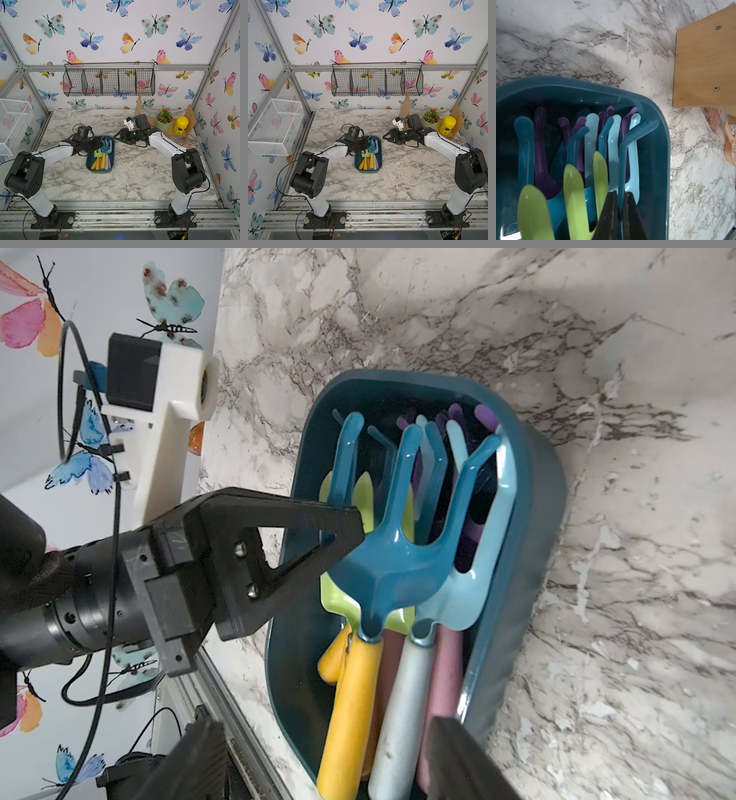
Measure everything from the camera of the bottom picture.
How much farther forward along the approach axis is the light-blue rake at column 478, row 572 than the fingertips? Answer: around 106 mm
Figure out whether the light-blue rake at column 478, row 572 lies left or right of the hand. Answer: right
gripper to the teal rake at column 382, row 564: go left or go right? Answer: right
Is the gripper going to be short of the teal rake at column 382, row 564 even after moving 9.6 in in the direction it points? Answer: nope
